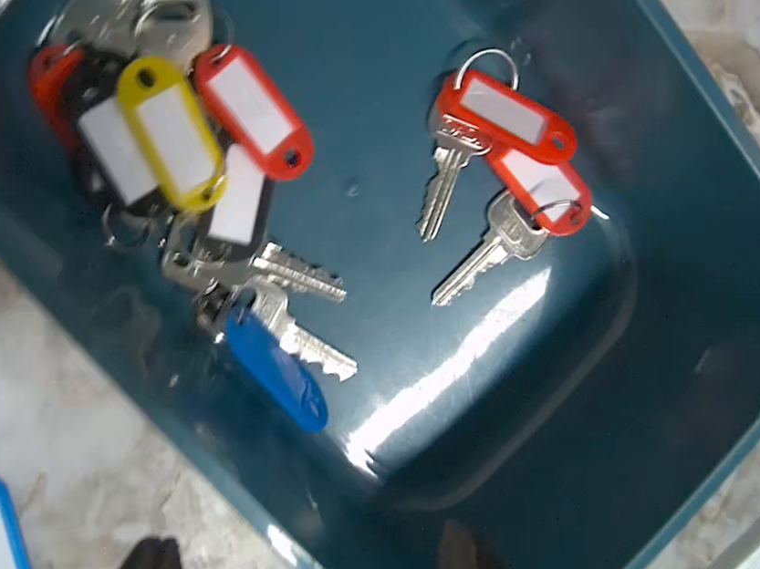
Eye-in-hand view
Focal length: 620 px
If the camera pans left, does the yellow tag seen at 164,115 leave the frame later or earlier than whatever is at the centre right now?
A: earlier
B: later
B
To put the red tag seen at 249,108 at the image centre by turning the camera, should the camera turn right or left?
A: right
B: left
B
